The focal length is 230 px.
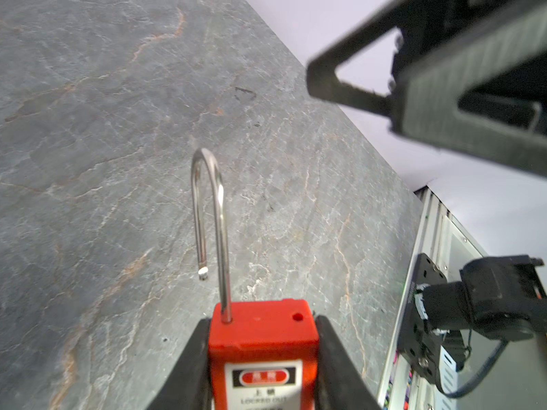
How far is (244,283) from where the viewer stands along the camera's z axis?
0.26 m

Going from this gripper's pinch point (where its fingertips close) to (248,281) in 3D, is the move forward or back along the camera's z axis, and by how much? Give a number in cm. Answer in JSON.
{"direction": "forward", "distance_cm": 17.1}

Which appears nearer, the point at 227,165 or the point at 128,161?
the point at 128,161

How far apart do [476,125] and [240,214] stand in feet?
0.83

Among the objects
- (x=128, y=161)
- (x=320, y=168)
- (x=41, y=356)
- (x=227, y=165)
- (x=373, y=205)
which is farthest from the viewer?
(x=373, y=205)

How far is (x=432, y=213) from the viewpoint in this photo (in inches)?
22.49

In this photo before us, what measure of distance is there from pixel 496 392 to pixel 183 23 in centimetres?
78.6

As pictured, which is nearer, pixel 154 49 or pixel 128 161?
pixel 128 161

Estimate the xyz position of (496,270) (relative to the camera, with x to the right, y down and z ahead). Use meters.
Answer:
(0.280, 0.078, 0.311)

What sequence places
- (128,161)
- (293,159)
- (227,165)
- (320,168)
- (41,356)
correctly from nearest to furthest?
1. (41,356)
2. (128,161)
3. (227,165)
4. (293,159)
5. (320,168)

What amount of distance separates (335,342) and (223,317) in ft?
0.13

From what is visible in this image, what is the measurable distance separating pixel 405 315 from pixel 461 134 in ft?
1.27

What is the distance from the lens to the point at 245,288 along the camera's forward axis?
10.24 inches

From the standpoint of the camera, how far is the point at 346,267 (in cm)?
35.4

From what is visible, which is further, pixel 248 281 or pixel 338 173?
pixel 338 173

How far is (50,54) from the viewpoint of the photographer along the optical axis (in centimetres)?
25.0

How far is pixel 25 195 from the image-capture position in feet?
0.62

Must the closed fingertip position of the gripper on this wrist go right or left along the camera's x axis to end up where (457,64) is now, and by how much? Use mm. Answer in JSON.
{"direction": "right", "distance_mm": 51}

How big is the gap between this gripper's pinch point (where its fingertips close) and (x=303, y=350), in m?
0.02

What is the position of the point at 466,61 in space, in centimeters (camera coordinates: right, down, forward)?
(4.6, -3.2, 5.8)

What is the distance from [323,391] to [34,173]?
0.921ft

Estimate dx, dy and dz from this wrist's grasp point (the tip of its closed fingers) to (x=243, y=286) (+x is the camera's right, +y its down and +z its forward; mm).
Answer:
(-28, 36, 165)

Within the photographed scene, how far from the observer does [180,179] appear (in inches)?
10.72

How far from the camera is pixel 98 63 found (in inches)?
10.94

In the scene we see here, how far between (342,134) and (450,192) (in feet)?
1.06

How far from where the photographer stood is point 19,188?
18.9 centimetres

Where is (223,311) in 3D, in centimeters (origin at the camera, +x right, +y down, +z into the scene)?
(-1.9, 3.7, 8.5)
